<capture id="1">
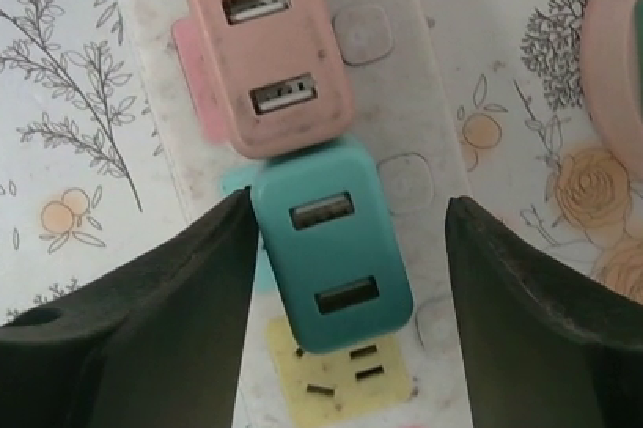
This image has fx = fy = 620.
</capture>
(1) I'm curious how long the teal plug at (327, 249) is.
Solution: Probably 40 mm.
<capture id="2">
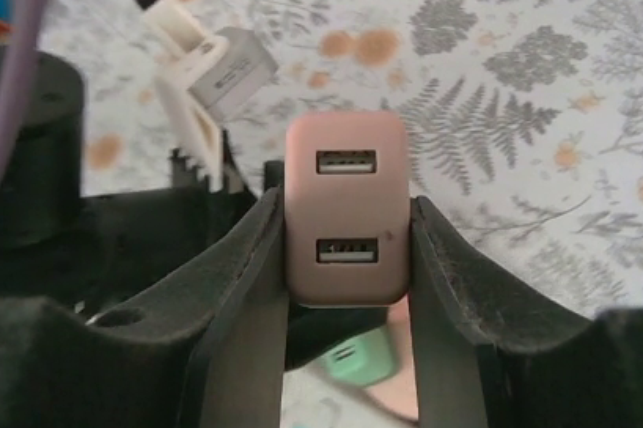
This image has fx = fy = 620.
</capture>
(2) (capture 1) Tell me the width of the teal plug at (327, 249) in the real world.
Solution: 25 mm or so.
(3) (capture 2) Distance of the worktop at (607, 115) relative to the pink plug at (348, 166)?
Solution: My estimate is 351 mm.
